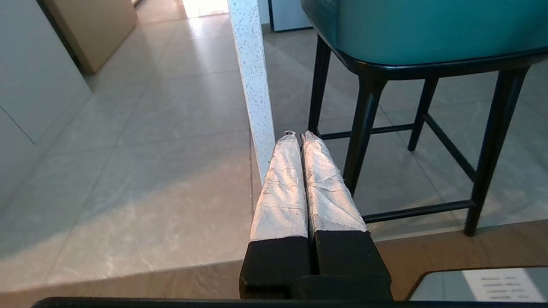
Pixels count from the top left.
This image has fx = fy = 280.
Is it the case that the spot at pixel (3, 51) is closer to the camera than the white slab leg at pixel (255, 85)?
no
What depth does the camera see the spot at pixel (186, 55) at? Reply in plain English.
Relative to the camera, the spot at pixel (186, 55) sits at a depth of 189.7 centimeters.
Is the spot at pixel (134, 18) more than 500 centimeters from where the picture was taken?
no
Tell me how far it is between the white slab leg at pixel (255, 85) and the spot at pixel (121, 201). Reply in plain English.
A string stretched from the white slab leg at pixel (255, 85) to the spot at pixel (121, 201) would measure 81.3 centimeters.
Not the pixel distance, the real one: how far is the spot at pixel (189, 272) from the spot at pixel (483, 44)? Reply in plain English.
The distance from the spot at pixel (189, 272) to the spot at pixel (483, 44) is 82.7 centimeters.
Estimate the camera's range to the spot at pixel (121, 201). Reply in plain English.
The range from the camera to the spot at pixel (121, 201) is 99.8 centimeters.
